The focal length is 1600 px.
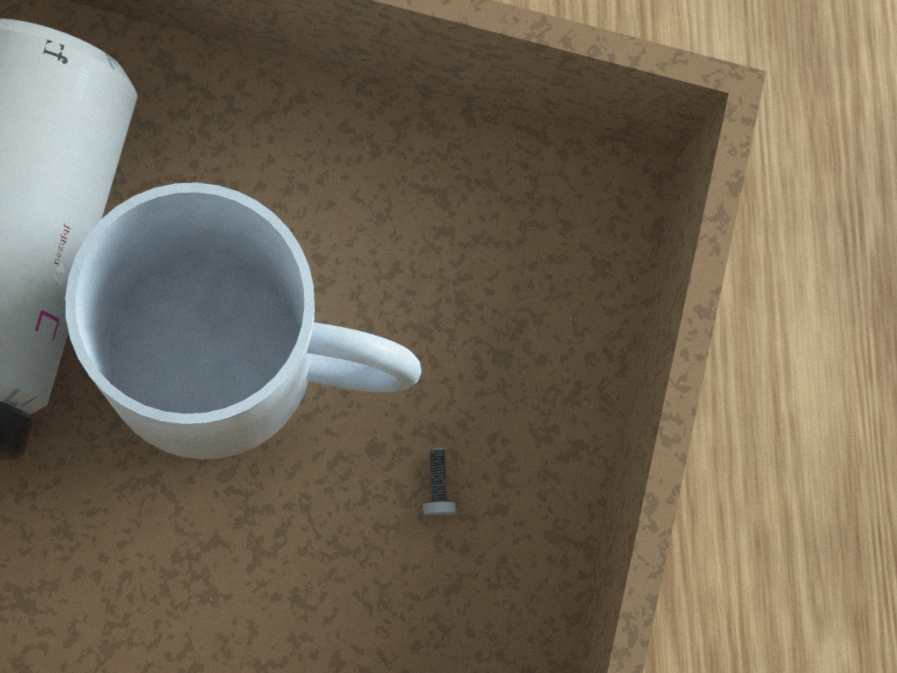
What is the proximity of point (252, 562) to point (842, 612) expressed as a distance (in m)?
0.21

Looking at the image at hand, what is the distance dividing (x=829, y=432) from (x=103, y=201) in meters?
0.27

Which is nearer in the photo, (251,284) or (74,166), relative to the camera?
(74,166)

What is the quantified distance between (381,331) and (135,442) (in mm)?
95

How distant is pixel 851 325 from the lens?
0.60m

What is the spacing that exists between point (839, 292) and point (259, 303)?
0.22 metres

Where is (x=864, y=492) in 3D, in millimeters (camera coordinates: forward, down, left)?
(586, 57, -152)

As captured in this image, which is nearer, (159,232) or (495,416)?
(159,232)

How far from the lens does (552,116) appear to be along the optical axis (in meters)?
0.59

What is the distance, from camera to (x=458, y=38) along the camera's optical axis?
0.54 metres

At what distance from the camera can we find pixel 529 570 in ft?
1.86

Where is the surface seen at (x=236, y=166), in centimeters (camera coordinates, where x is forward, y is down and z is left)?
(58.5, -6.2, 7.7)

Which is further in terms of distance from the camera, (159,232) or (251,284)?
(251,284)

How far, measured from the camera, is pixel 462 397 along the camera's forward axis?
0.58 meters

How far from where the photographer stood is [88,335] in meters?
0.51

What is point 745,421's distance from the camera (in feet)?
1.93

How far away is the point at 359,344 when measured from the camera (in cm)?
49.6

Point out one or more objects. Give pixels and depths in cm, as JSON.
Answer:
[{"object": "bolt", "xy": [438, 486], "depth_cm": 56.2}]
